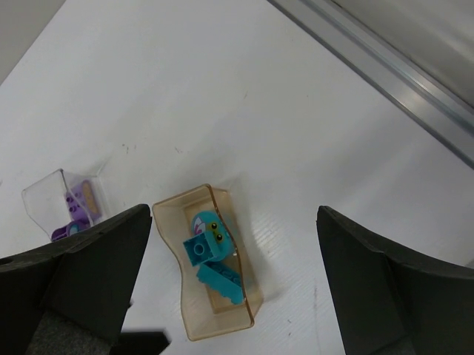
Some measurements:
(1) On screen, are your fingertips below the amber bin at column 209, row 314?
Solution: Nope.
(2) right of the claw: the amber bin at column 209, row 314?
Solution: nope
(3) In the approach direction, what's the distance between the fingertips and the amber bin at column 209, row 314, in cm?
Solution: Estimated 2.1 cm.
